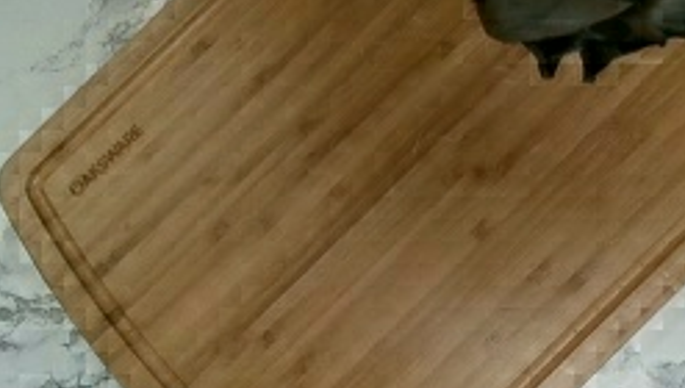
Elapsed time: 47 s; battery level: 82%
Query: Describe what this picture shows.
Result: A brown wooden cutting board with a groove near its edge lies on a white marble-look surface, with part of a dark gripper at the top.
Query: what's the real distance the cutting board at pixel (375,272) to the spot at (131,353)
Result: about 133 millimetres
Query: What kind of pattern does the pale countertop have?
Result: Grey marble-like veining
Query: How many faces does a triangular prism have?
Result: Five faces
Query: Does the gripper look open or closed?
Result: The gripper's two dark tips are close together with a small gap between them, so it looks slightly open.
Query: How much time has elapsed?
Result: 47 seconds have elapsed.
